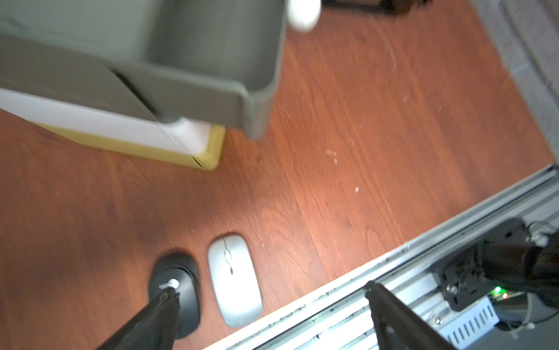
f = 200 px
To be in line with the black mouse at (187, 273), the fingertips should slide 11.1 centimeters to the left.
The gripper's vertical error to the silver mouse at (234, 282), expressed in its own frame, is 13.9 centimeters down.
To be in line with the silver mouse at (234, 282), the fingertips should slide 5.3 centimeters to the left.
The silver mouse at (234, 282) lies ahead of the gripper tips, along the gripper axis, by 10.9 centimeters.
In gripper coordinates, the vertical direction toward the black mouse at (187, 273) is down.
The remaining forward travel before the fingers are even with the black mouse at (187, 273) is 11.0 centimeters.
